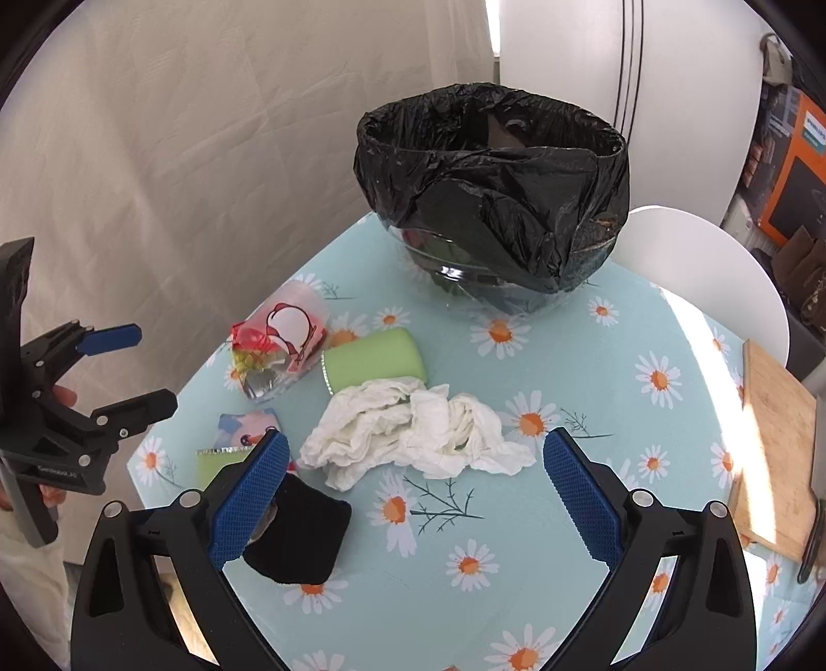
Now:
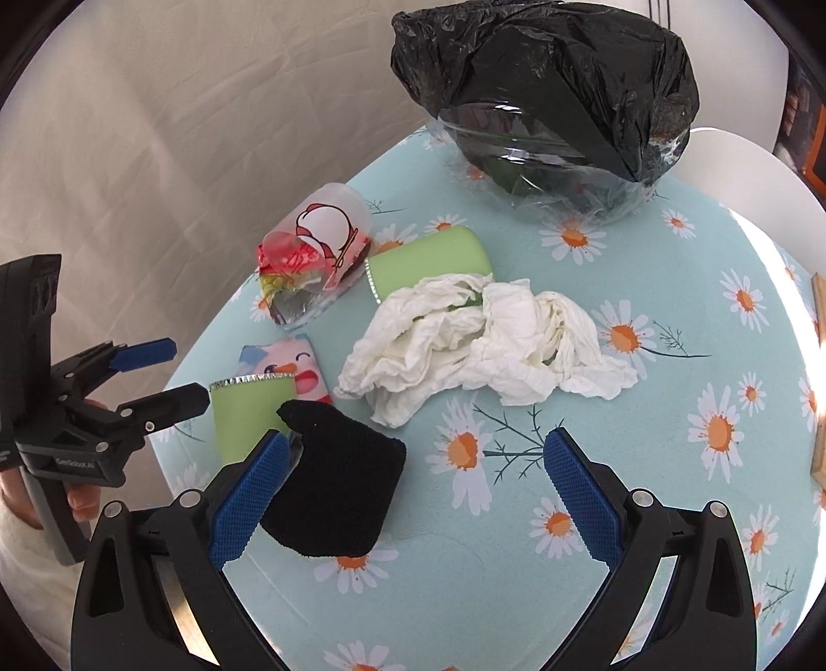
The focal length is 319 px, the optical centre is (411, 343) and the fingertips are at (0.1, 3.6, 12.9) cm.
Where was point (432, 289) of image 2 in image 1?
[372, 393]
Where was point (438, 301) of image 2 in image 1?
[376, 401]
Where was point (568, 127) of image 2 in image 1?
[492, 261]
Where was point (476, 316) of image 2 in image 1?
[405, 413]
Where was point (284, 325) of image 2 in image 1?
[254, 398]
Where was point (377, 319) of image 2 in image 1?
[329, 410]
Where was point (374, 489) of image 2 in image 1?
[327, 536]
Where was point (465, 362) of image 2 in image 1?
[396, 446]
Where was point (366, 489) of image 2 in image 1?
[321, 535]
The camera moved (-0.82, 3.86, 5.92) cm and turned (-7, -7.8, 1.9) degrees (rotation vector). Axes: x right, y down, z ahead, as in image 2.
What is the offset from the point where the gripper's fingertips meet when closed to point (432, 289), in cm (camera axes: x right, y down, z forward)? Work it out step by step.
In image 1: (372, 393)
Lens distortion: small
Without the rotation = (372, 393) rotated by (7, 7.8, -1.9) degrees = (417, 354)
Disparity in y = 354 - 289 = 65 px
Pixels from centre = 354 - 343 = 11 px
Depth = (focal length * move down - pixels from centre * move ahead) / disparity = (319 * 3.86 - 11 * 5.92) / 65 = (1231.34 - 65.12) / 65 = 1166.22 / 65 = 17.9 cm
Right of the camera = (x - centre x) * depth / focal length = (432 - 411) * 17.9 / 319 = 1.2 cm
Down from the camera = (y - centre y) * depth / focal length = (289 - 343) * 17.9 / 319 = -3.0 cm
From the fingertips = (right, down, depth) - fingertips = (1.2, -3.0, 17.9) - (0.1, 3.6, 12.9) = (1.1, -6.6, 5.0) cm
Would closing now pinch that exact spot? no
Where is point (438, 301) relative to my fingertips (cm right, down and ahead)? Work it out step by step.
In image 1: (376, 401)
Lens distortion: small
Without the rotation = (376, 401) rotated by (7, 7.8, -1.9) degrees = (421, 362)
Disparity in y = 362 - 301 = 61 px
Pixels from centre = 362 - 343 = 19 px
Depth = (focal length * move down - pixels from centre * move ahead) / disparity = (319 * 3.86 - 19 * 5.92) / 61 = (1231.34 - 112.48) / 61 = 1118.86 / 61 = 18.3 cm
Right of the camera = (x - centre x) * depth / focal length = (438 - 411) * 18.3 / 319 = 1.5 cm
Down from the camera = (y - centre y) * depth / focal length = (301 - 343) * 18.3 / 319 = -2.4 cm
From the fingertips = (right, down, depth) - fingertips = (1.5, -2.4, 18.3) - (0.1, 3.6, 12.9) = (1.4, -6.0, 5.4) cm
Would closing now pinch that exact spot? no
